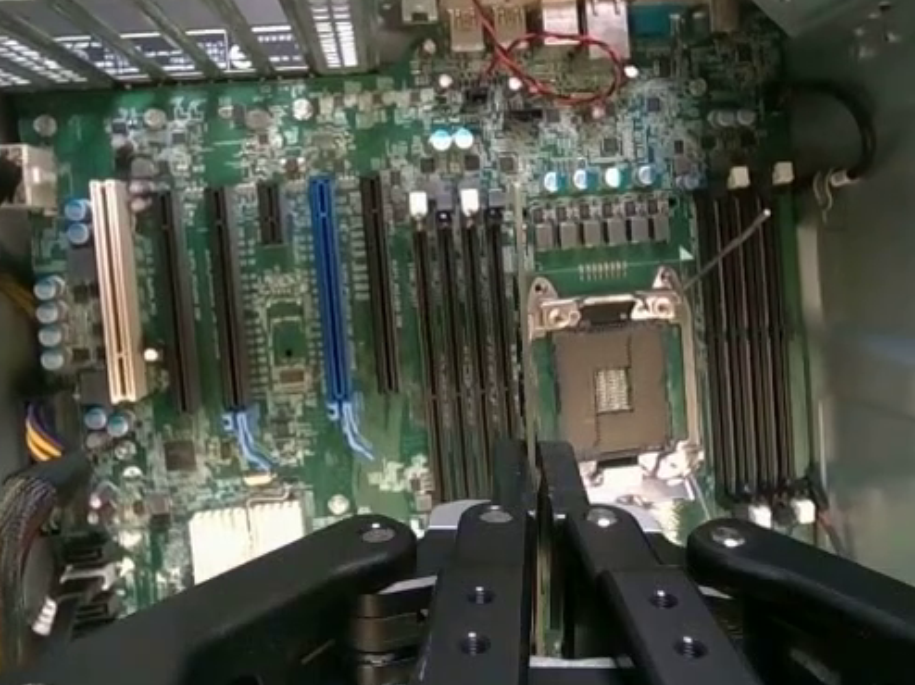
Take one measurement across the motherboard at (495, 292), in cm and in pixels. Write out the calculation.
Actual size ≈ 32.2 cm
Opposite edges: (40, 353), (793, 253)
Apparent size = √((793 − 40)² + (353 − 253)²) = 760 px
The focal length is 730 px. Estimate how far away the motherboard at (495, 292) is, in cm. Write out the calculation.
Distance from the camera = focal length × actual size / apparent size = 730 × 32.2 / 760 = 30.9 cm
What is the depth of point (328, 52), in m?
0.270
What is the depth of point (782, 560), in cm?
9.5
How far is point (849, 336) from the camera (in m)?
0.304
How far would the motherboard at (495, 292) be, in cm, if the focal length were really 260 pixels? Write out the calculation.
Distance from the camera = focal length × actual size / apparent size = 260 × 32.2 / 760 = 11.0 cm
